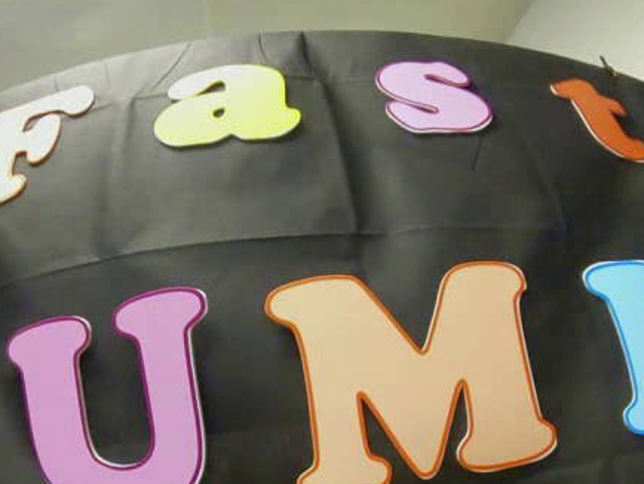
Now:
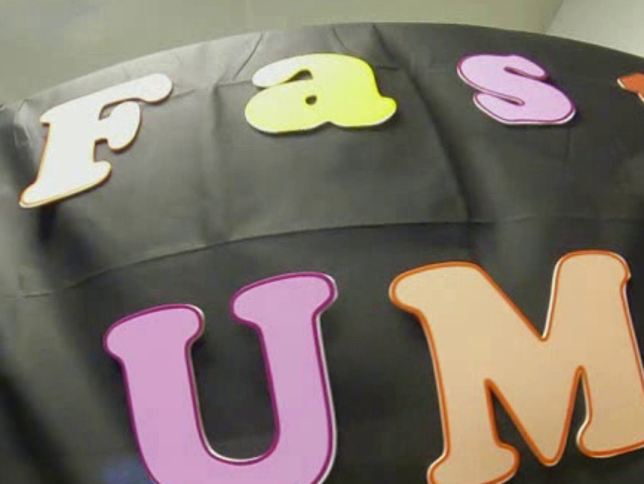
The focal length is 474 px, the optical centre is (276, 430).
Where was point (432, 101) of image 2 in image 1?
[341, 112]
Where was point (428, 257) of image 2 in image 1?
[309, 270]
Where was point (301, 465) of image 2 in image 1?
[175, 472]
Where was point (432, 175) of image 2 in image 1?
[326, 187]
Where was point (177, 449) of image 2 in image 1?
[67, 453]
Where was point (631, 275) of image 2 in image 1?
[528, 286]
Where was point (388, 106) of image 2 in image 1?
[292, 117]
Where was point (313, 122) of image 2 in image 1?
[217, 135]
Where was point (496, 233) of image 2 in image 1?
[386, 245]
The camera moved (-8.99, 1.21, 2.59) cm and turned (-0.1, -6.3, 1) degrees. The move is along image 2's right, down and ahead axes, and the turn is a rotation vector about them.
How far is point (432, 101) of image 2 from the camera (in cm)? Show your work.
In image 1: (341, 112)
Lens distortion: too large to triangulate
Depth ≈ 54.2 cm
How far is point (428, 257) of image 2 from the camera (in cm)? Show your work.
In image 1: (309, 270)
Lens distortion: too large to triangulate
Depth ≈ 54.3 cm
